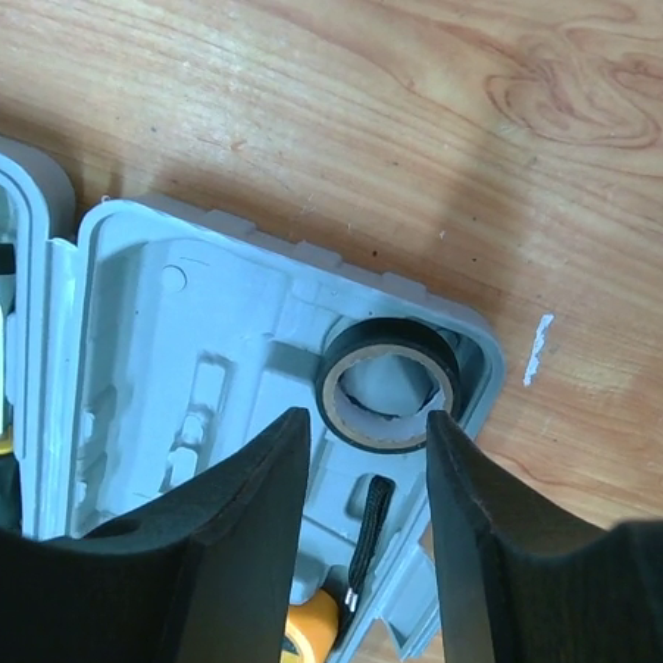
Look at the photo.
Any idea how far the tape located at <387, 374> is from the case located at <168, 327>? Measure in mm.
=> 72 millimeters
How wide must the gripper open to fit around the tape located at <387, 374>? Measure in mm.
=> 41 millimeters
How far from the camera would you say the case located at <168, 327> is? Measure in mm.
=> 182 millimeters
